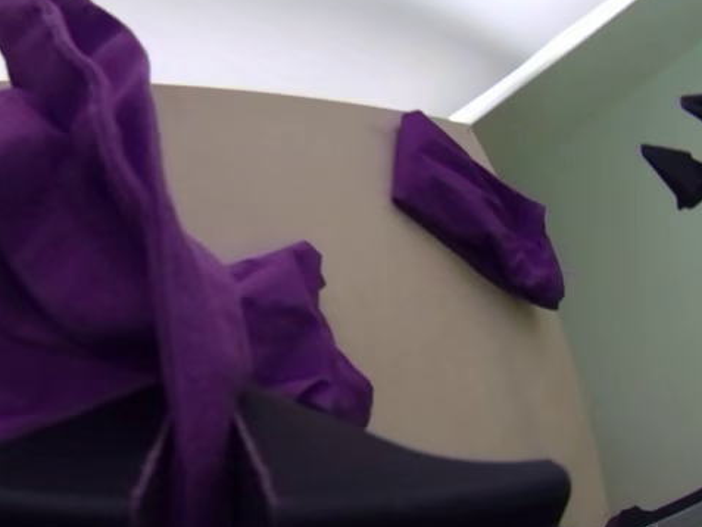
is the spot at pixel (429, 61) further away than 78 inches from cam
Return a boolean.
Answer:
False
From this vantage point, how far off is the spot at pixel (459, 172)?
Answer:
25.9 inches
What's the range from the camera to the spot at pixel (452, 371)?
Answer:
21.7 inches
